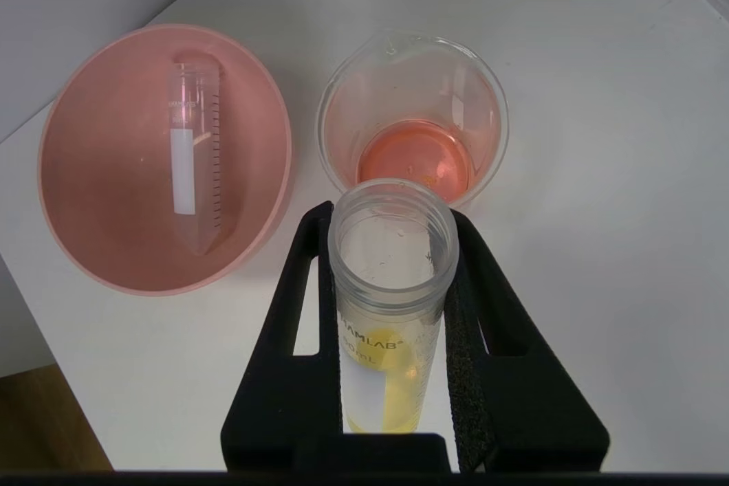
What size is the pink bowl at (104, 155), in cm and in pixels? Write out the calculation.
Real size ≈ 14.8 cm
Opposite edges: (165, 25), (165, 294)
Apparent size = 294 − 25 = 269 px
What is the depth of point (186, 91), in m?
0.258
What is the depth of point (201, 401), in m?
0.306
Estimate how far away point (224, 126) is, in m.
0.297
